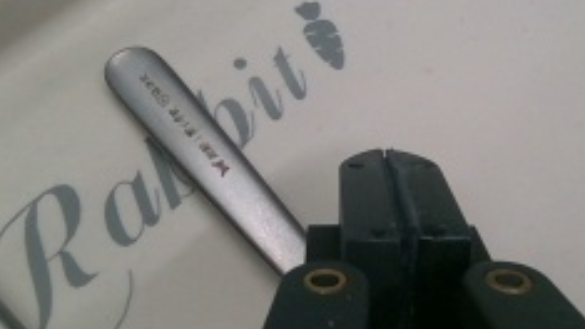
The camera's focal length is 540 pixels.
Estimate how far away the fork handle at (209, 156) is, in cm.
11.4
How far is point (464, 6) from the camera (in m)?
0.140
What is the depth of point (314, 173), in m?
0.117
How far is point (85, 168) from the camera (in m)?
0.111
